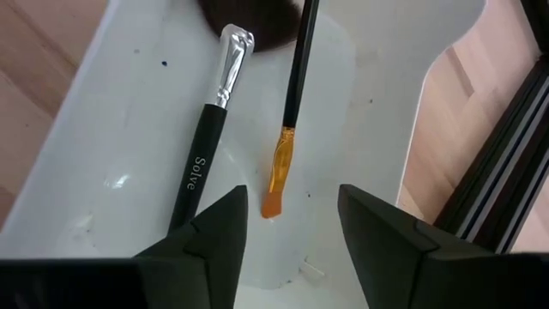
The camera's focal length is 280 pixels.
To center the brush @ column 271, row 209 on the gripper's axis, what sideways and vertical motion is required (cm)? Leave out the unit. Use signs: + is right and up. [-1.2, -3.4]
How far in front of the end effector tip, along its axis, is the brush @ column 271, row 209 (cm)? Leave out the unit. 4.6
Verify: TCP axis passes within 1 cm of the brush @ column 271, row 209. No
